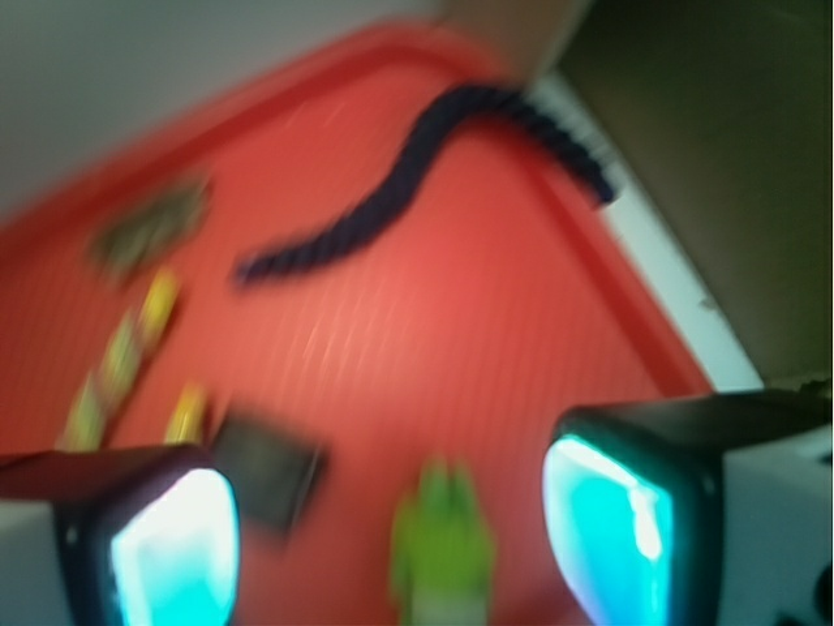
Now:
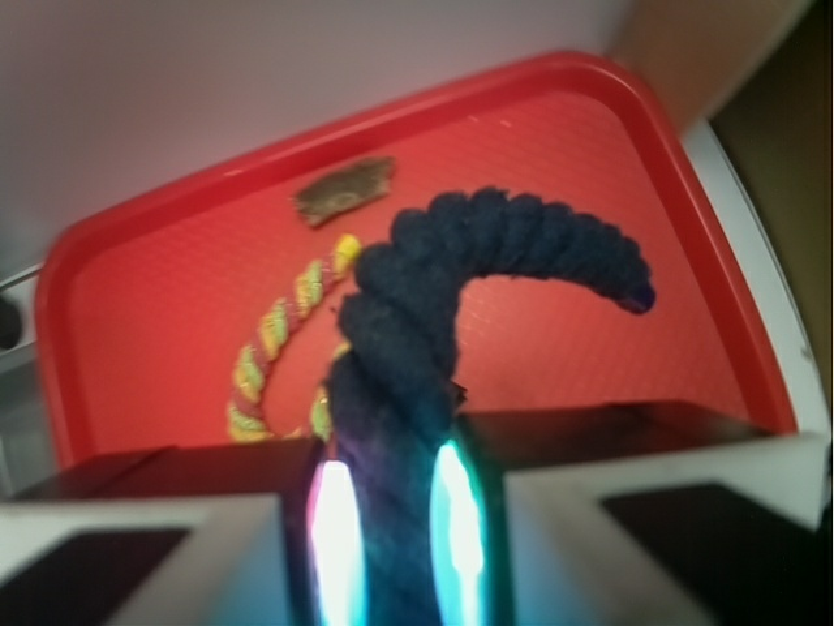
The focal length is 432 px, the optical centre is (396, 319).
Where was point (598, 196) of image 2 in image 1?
[452, 178]
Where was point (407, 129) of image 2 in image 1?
[220, 140]
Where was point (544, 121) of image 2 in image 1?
[377, 106]
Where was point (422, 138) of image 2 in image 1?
[241, 147]
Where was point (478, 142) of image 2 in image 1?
[307, 141]
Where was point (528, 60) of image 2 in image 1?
[345, 39]
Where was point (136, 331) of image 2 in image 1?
out of view
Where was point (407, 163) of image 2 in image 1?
[227, 179]
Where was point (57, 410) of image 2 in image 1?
out of view
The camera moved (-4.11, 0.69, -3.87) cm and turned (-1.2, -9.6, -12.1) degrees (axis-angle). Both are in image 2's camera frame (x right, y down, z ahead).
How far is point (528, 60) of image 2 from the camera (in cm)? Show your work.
Match in image 1: (345, 39)
Lens distortion: too large to triangulate
Estimated depth: about 26.6 cm
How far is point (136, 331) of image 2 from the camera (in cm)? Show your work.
Match in image 1: out of view, so can't triangulate
Estimated depth: about 27.8 cm
